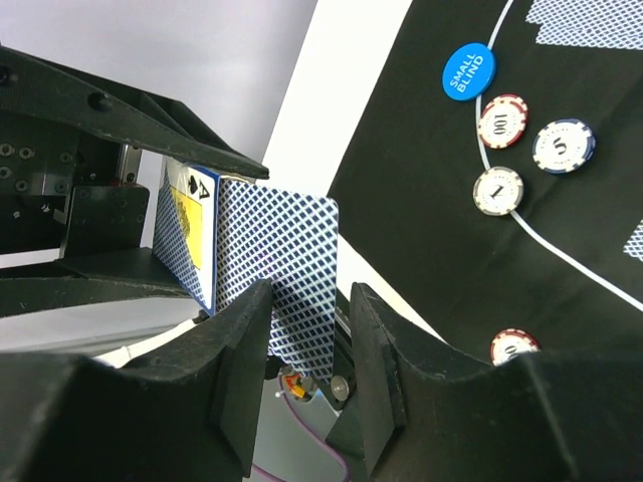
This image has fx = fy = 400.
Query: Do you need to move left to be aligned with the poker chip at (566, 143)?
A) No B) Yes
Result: A
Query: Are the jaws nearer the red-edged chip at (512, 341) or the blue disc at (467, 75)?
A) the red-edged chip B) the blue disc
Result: A
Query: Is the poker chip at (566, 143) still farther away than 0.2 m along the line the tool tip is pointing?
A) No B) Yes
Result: A
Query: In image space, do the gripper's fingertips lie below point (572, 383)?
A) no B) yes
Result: A
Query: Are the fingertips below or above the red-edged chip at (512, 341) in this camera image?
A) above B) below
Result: A
